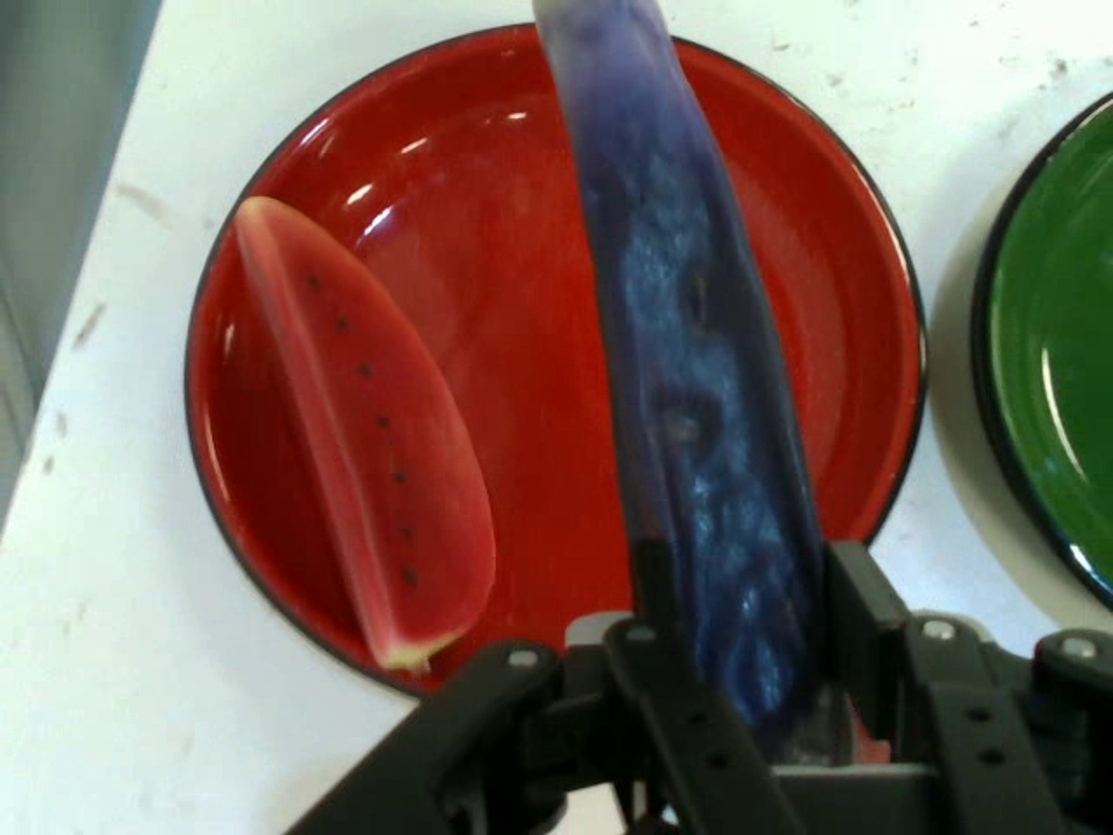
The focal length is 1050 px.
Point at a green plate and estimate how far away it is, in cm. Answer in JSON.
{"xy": [1063, 333], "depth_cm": 36.4}
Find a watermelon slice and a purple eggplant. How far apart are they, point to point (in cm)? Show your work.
Watermelon slice: pixel (366, 454), depth ≈ 30.2 cm
Purple eggplant: pixel (696, 383), depth ≈ 17.8 cm
Gap in the image plane ≈ 8.0 cm
Depth gap = 30.2 - 17.8 = 12.4 cm
Straight-line distance = sqrt(gap in the image plane^2 + depth gap^2) = sqrt(8.0^2 + 12.4^2) = 14.8 cm
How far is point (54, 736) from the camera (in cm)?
35.7
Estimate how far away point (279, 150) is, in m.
0.37
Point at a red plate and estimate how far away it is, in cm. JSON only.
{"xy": [522, 263], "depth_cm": 39.2}
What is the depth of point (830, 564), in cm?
17.0
